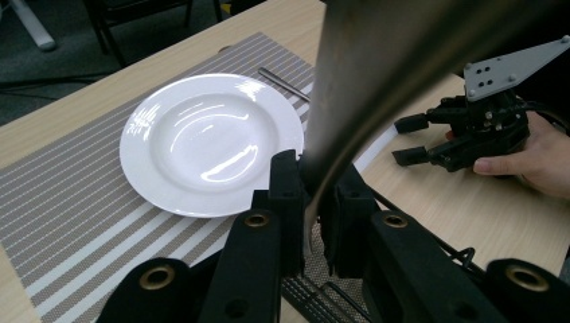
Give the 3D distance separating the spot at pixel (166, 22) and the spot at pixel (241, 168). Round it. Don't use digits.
Fifty-seven inches.
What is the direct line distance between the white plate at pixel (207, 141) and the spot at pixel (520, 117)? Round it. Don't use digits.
Fourteen inches.
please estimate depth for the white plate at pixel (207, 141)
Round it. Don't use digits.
Fourteen inches.
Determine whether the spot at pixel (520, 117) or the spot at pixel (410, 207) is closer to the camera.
The spot at pixel (520, 117).
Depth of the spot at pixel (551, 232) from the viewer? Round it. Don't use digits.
Thirteen inches.
